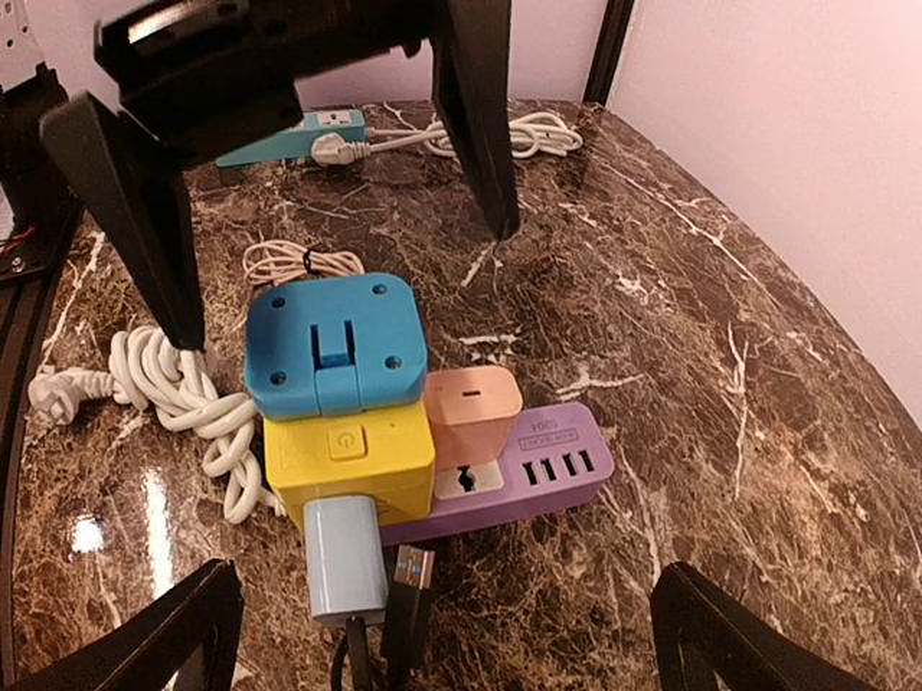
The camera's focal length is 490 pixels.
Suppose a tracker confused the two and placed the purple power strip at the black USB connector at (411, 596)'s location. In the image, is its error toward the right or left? left
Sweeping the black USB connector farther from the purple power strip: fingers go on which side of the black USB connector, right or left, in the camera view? right
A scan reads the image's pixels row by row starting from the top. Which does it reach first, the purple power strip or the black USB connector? the purple power strip
